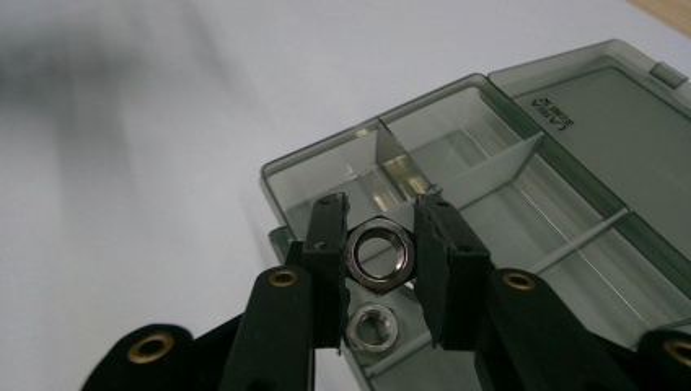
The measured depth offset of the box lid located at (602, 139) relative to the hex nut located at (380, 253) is 3.8 cm.
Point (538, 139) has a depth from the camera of 16.8 cm.
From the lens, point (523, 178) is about 20.0 cm away.
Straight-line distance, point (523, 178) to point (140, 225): 21.8 cm.
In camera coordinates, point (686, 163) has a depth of 19.9 cm.
